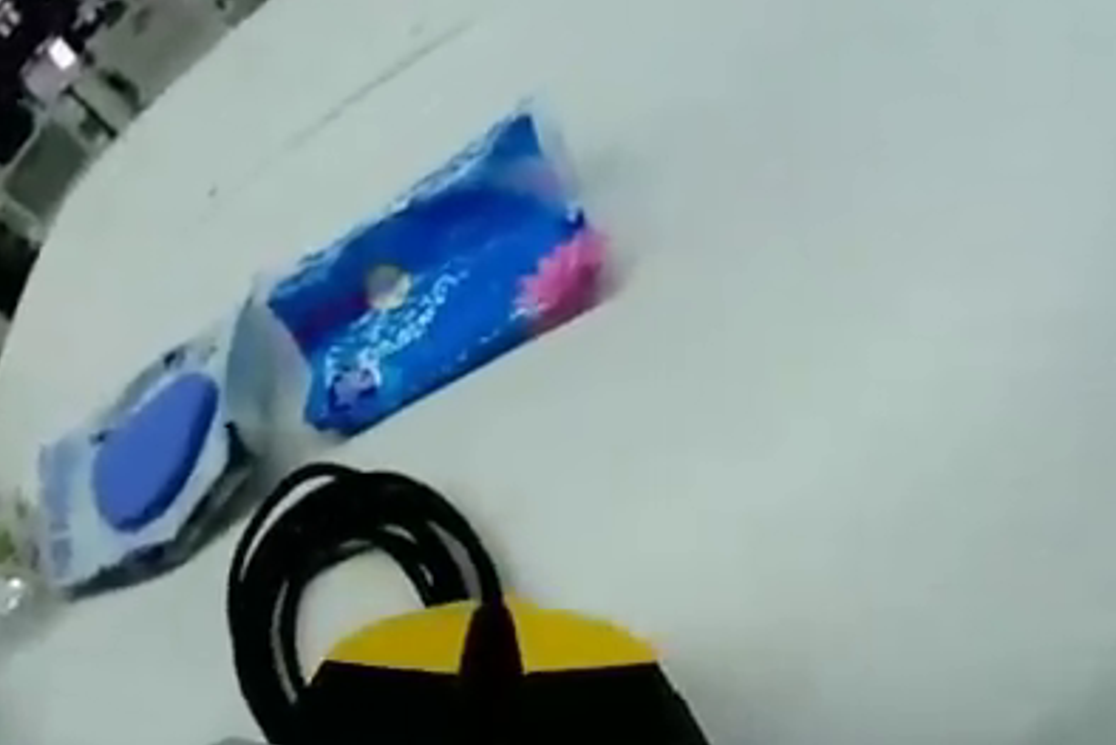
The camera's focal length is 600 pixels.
Depth reading at the pink flower at (565, 284)? A rough figure will do. About 20cm.
Wider than 4cm? I mean the pink flower at (565, 284). Reply YES or NO. NO.
I need the length of the blue tissue pack at (482, 262). A rough figure will do. About 13cm.
